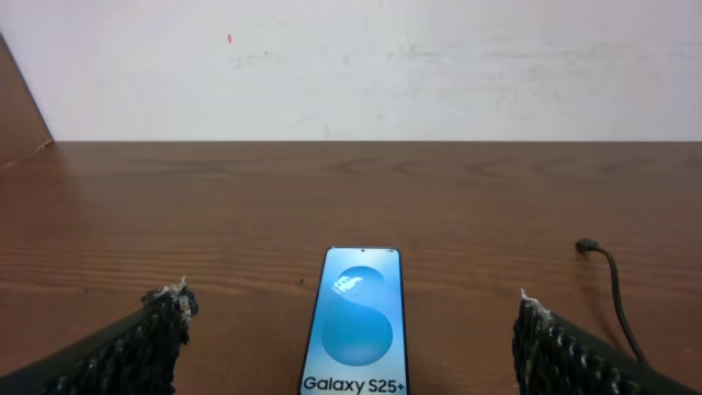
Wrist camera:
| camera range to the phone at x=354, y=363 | 10.1 inches |
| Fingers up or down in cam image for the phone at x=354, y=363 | down |
